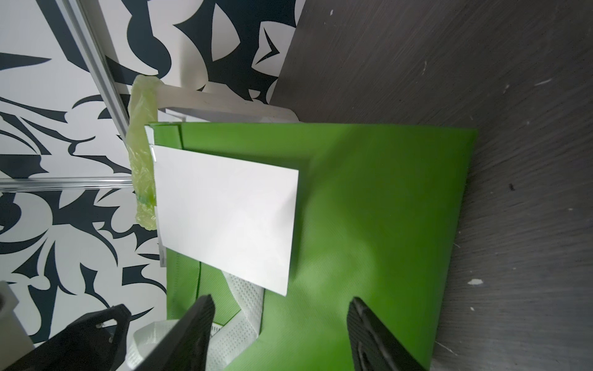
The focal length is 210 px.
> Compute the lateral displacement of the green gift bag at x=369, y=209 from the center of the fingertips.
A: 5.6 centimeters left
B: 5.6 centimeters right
B: 5.6 centimeters right
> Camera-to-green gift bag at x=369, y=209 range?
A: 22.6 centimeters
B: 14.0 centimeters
B: 14.0 centimeters
